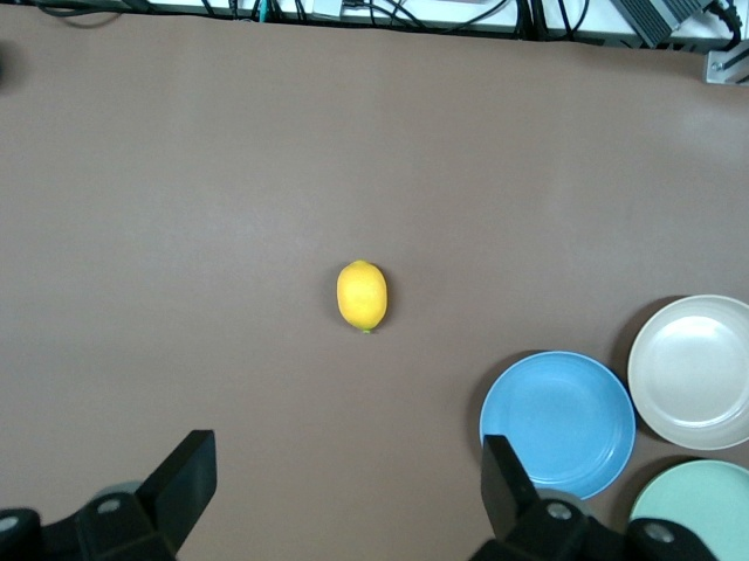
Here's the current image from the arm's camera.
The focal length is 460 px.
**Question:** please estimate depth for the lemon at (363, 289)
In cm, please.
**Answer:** That's 55.9 cm.

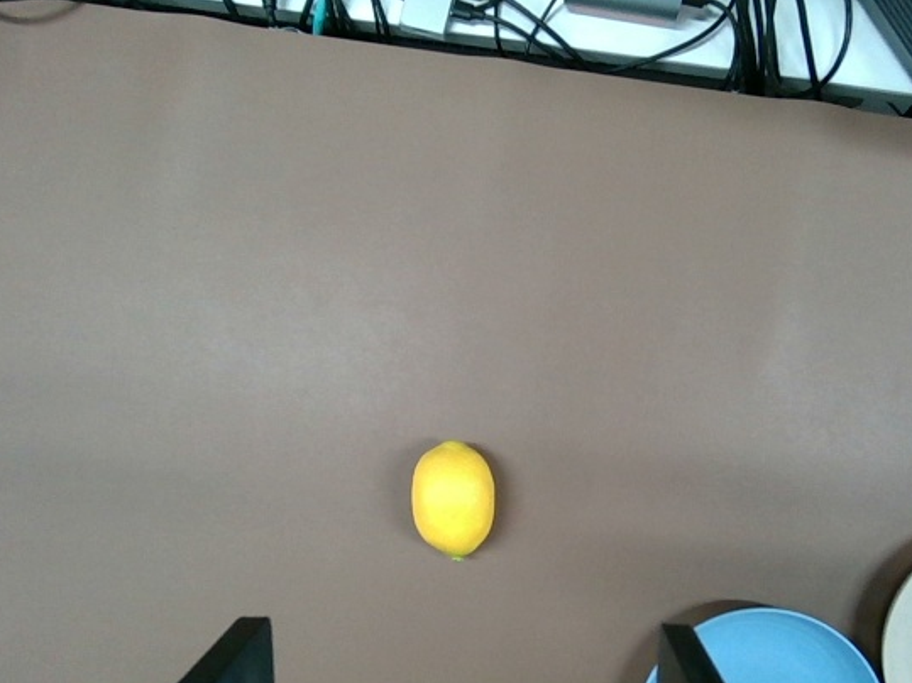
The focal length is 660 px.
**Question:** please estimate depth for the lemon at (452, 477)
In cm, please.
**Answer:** That's 48.4 cm.

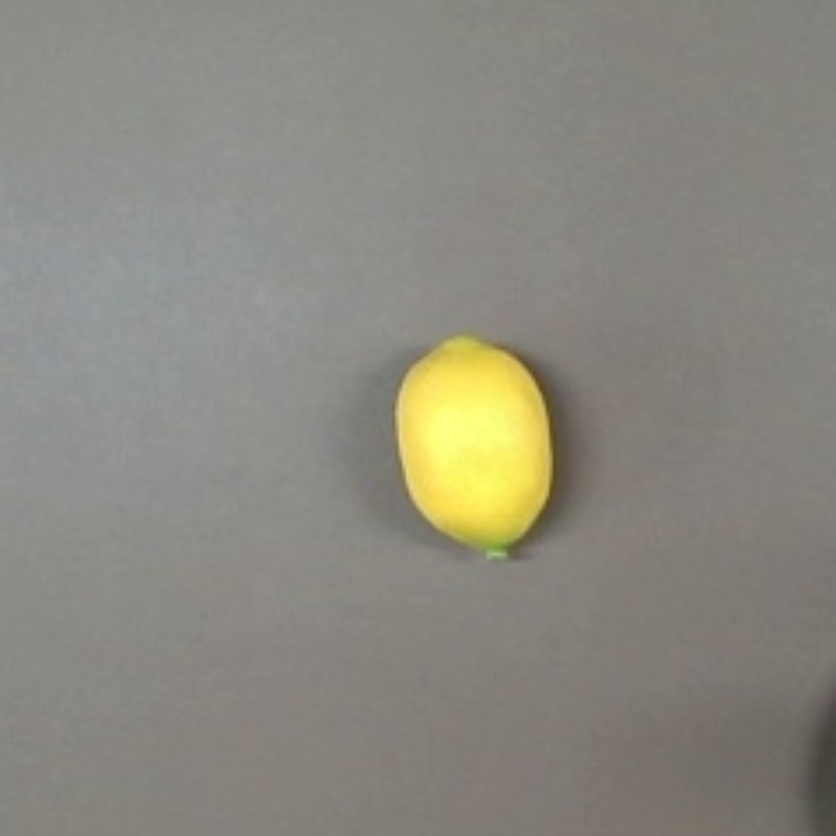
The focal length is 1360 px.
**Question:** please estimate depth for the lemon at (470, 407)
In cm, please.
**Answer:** That's 54.6 cm.

